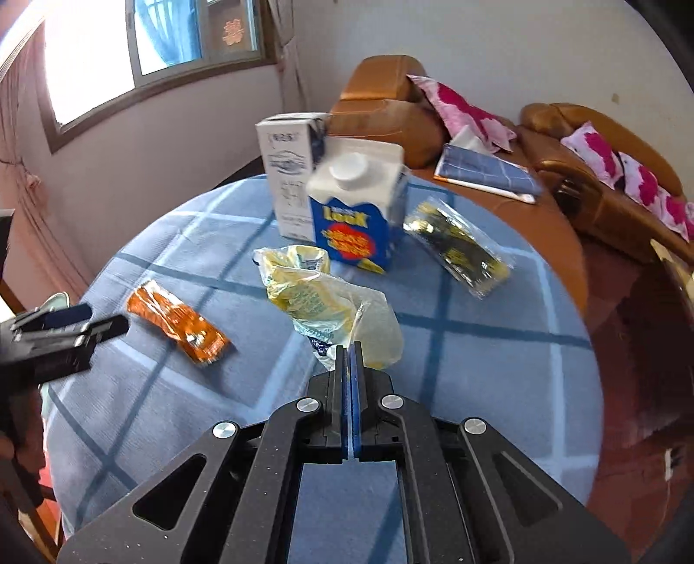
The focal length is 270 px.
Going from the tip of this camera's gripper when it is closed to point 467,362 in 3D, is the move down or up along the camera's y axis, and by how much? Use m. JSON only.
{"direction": "down", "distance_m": 0.020}

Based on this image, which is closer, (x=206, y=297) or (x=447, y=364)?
(x=447, y=364)

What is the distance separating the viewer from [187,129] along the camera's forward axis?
1.195 meters

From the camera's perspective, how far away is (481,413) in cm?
14.7

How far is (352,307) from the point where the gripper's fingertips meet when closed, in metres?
0.027

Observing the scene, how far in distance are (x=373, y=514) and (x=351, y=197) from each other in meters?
0.222

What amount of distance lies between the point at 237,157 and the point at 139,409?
1956 mm

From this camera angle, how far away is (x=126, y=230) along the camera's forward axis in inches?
40.67

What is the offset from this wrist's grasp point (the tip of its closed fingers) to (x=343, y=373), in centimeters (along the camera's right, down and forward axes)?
(-0.1, -0.1, -2.6)

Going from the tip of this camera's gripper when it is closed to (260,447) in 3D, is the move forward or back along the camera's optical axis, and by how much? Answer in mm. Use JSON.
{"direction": "back", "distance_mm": 70}

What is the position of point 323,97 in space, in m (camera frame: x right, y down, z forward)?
(-0.183, -1.715, 2.015)

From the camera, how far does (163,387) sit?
17.3 centimetres

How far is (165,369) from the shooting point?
18.4cm

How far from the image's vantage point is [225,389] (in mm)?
175

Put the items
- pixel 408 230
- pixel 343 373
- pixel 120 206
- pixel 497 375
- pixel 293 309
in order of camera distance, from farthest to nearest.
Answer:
pixel 120 206
pixel 408 230
pixel 497 375
pixel 293 309
pixel 343 373

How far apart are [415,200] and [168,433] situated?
0.352 m

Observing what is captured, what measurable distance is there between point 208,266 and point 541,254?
742 mm

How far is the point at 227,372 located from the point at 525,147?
195.6cm

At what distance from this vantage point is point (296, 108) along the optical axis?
195.4cm

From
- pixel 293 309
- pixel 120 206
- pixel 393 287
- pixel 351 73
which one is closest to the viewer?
pixel 293 309

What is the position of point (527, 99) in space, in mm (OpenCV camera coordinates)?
(1528, -1540, 1410)

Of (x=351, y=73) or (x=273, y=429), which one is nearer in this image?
(x=273, y=429)

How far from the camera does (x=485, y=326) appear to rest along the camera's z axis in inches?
7.64

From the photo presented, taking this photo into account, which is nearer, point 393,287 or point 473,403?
point 473,403

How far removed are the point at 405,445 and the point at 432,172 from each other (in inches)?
39.36

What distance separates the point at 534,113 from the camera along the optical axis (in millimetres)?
1317

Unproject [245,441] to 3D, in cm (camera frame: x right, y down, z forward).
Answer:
(-3.0, 4.8, 6.8)
